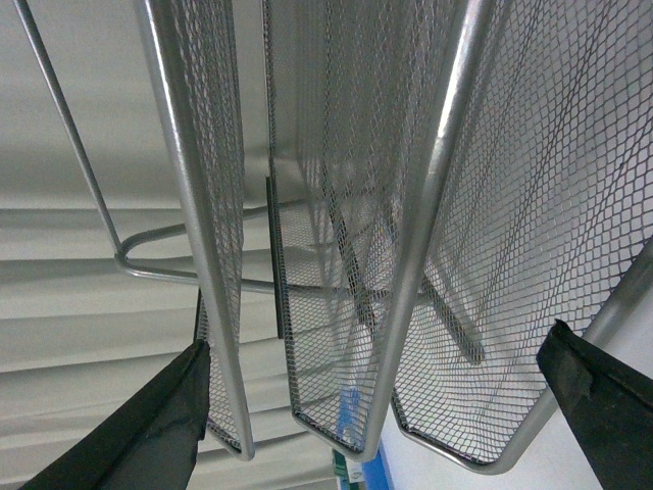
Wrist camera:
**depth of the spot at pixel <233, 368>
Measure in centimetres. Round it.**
13 centimetres

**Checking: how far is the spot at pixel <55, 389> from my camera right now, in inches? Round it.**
23 inches

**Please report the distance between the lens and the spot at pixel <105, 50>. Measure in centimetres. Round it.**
36 centimetres

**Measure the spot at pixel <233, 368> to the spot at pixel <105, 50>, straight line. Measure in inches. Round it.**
14 inches

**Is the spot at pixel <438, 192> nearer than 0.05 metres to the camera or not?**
nope

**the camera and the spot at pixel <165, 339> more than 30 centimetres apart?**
yep

